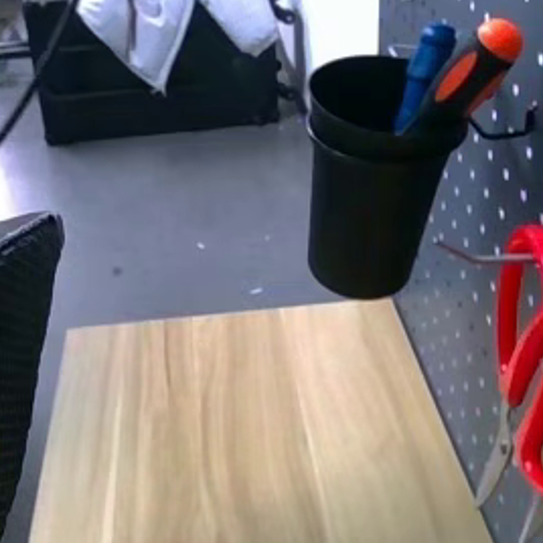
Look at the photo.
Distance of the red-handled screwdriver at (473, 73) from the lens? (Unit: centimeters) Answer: About 36.2 cm
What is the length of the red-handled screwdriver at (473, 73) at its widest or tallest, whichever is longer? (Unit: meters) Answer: About 0.064 m
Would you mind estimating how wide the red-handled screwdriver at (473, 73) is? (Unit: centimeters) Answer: About 2.3 cm
